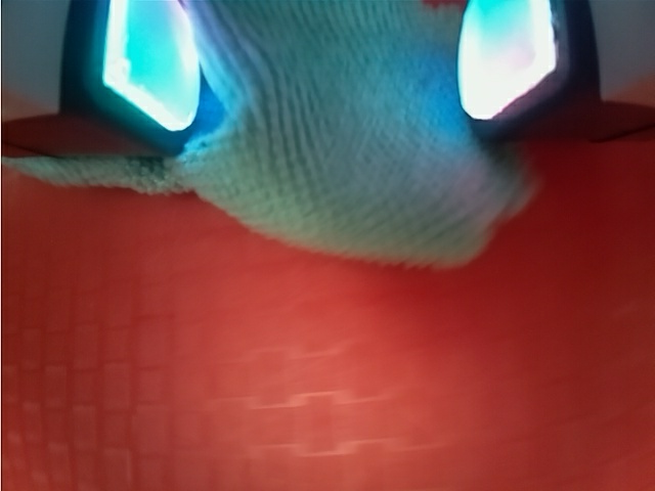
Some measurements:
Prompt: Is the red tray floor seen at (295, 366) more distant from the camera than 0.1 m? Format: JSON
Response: {"result": false}

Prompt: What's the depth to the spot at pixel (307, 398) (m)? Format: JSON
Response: {"result_m": 0.081}

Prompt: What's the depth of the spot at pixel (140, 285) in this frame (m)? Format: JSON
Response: {"result_m": 0.092}

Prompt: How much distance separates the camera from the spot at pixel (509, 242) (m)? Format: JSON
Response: {"result_m": 0.079}

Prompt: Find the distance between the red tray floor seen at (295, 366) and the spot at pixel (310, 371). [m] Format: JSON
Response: {"result_m": 0.004}

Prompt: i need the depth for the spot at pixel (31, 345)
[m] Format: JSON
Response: {"result_m": 0.094}

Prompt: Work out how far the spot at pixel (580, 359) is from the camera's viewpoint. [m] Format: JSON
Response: {"result_m": 0.070}

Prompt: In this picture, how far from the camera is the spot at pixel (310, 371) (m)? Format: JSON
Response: {"result_m": 0.082}

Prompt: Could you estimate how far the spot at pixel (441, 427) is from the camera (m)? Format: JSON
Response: {"result_m": 0.074}

